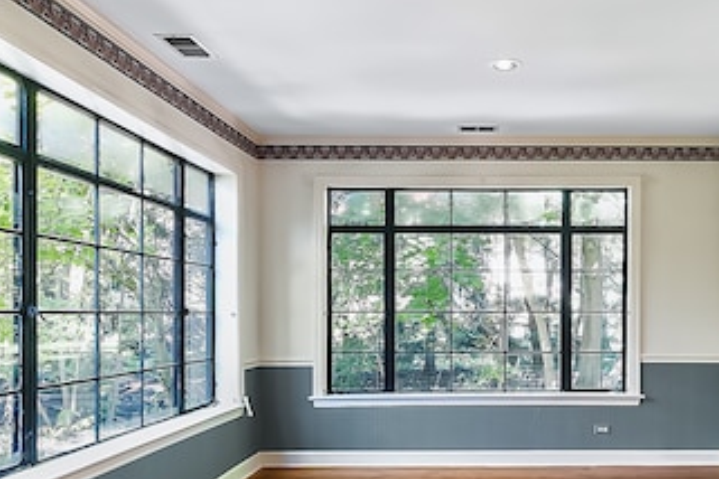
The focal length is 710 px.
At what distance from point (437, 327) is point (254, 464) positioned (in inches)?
71.3

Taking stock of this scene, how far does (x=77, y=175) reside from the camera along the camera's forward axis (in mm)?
3804

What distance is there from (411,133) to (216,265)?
70.4 inches

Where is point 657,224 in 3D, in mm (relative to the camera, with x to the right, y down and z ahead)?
(2409, -129, 5480)

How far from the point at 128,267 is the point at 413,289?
233 centimetres

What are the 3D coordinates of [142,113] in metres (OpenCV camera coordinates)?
(-1.11, -0.65, 4.17)

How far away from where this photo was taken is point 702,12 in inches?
124

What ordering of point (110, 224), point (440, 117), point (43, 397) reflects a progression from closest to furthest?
point (43, 397) < point (110, 224) < point (440, 117)

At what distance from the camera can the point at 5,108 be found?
3.34 meters

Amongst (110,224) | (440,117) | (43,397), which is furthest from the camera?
(440,117)

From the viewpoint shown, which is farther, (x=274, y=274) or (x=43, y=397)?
(x=274, y=274)

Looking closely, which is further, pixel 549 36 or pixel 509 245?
pixel 509 245

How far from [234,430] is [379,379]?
3.98ft

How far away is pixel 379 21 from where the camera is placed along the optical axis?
3.53 metres

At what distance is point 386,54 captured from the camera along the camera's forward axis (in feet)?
13.1

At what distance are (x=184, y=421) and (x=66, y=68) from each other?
86.2 inches

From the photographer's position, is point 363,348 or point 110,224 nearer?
point 110,224

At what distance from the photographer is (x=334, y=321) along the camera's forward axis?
235 inches

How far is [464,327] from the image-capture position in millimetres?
5773

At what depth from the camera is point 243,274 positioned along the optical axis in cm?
558

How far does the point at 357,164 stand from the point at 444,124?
2.93 feet

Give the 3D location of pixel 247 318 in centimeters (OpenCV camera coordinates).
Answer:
(-82, 62, 565)

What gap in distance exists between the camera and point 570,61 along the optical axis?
389cm
